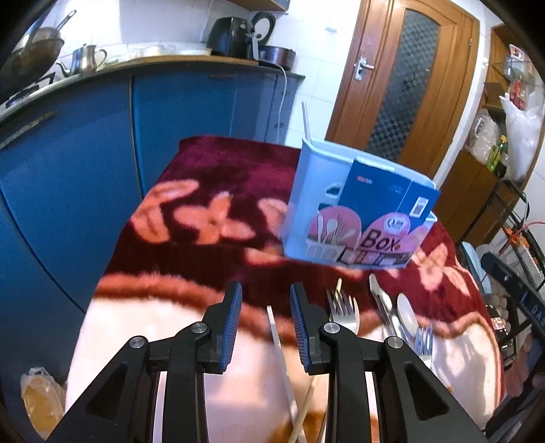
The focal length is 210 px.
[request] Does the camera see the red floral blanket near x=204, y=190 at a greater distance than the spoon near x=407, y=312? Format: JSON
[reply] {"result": true}
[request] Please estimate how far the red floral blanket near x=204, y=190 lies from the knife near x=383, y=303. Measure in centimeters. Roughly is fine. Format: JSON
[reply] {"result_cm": 27}
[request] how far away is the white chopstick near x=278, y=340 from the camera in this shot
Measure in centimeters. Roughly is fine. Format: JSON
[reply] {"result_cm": 15}
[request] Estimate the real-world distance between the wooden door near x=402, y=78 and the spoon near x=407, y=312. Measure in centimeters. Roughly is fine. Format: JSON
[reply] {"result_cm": 146}
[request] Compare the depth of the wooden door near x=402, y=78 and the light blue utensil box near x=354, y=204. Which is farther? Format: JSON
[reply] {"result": "wooden door"}
